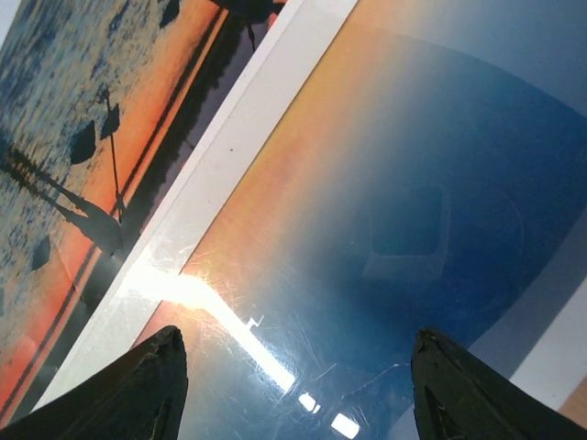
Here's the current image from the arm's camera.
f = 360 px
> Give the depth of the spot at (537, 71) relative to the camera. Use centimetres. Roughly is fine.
Roughly 12 centimetres.
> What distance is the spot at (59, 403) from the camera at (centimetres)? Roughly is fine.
Roughly 6 centimetres.
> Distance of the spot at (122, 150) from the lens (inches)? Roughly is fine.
Roughly 6 inches.
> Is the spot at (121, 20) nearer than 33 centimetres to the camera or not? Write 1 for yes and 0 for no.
1
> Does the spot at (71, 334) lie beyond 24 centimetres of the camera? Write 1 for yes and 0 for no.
0
